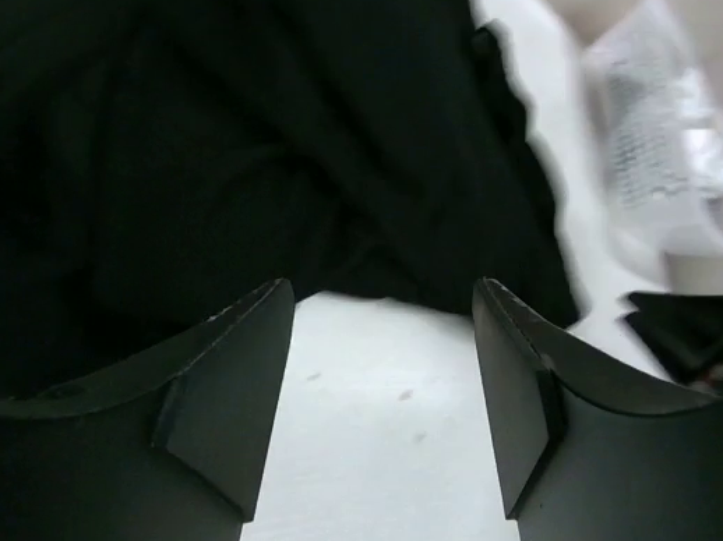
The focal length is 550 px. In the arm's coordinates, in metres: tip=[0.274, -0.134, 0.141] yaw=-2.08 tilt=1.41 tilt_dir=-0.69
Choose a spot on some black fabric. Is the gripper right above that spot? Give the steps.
Black fabric: at (229, 91)
Where the gripper would land: (169, 361)
Gap right in the picture ≈ 0.000 m
Gap up in the picture ≈ 0.134 m
Picture right, in the arm's axes = (cos(yaw), sin(yaw)) = (cos(-2.08), sin(-2.08)) = (-0.487, -0.873)
Picture up, in the arm's axes = (-sin(yaw), cos(yaw)) = (0.873, -0.487)
Move = gap right × picture right + gap up × picture up = 0.000 × (-0.487, -0.873) + 0.134 × (0.873, -0.487) = (0.117, -0.065) m
Goal = tip + move = (0.274, -0.134) + (0.117, -0.065) = (0.391, -0.199) m
Distance to move = √(0.117² + (-0.065)²) = 0.134 m
Lined up (within 0.02 m)? 0.134 ≥ 0.02, so no
